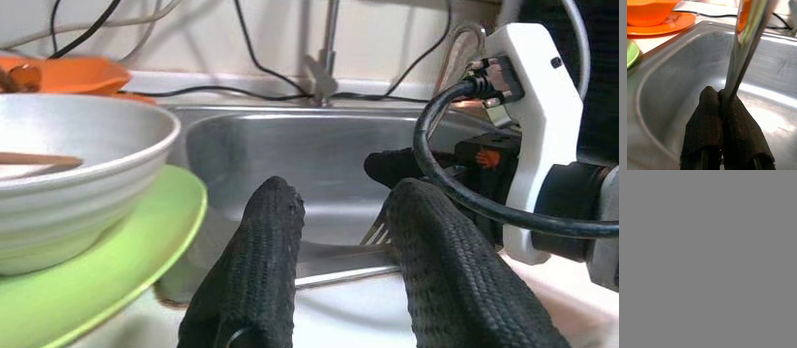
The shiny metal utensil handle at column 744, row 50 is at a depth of 0.068 meters.
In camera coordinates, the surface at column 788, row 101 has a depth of 0.434 meters.
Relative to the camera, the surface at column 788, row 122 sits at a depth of 0.404 meters.
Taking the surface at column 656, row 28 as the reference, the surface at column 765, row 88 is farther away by 0.113 meters.
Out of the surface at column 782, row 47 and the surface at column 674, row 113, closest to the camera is the surface at column 674, row 113.
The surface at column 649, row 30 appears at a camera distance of 0.311 meters.
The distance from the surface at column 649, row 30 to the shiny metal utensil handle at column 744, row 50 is 0.307 meters.
